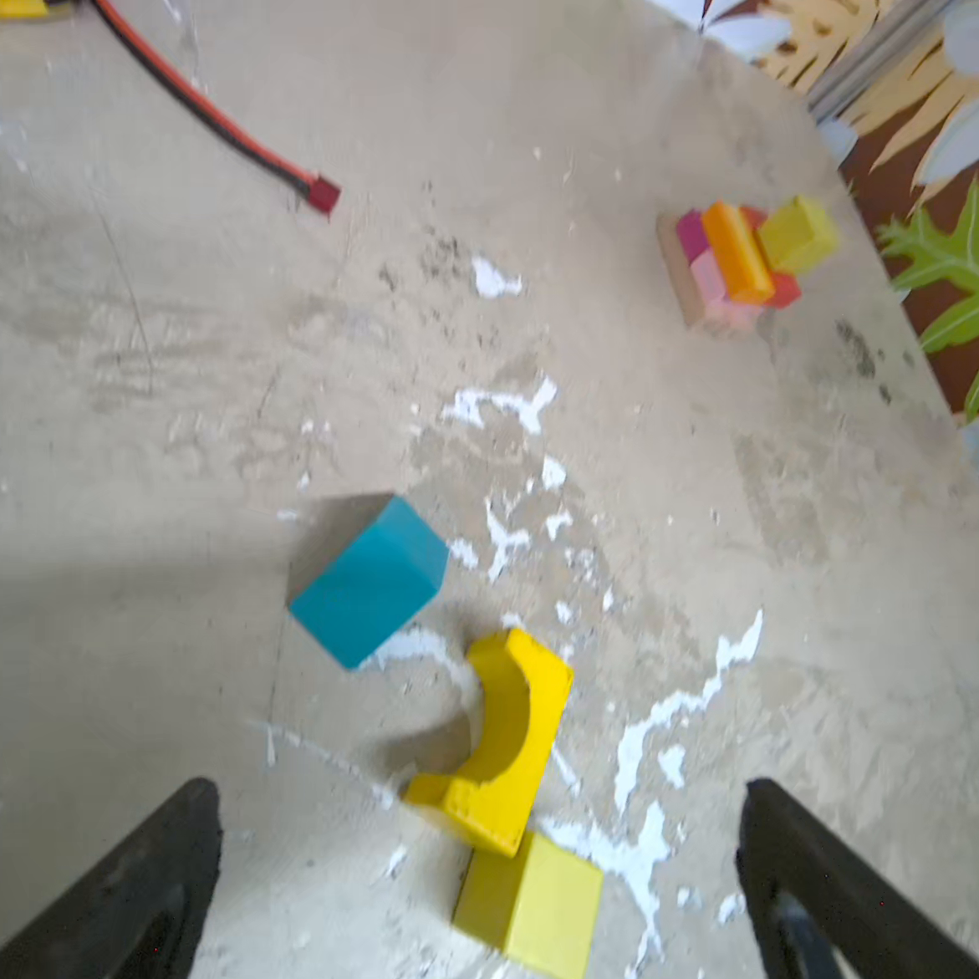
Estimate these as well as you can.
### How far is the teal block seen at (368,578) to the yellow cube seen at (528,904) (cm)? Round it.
Approx. 10 centimetres

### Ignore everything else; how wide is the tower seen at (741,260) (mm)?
Approx. 62 millimetres

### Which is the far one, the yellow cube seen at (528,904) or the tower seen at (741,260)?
The tower

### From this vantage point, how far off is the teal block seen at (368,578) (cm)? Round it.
Approx. 18 centimetres

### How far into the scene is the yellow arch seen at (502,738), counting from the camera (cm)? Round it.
Approx. 19 centimetres

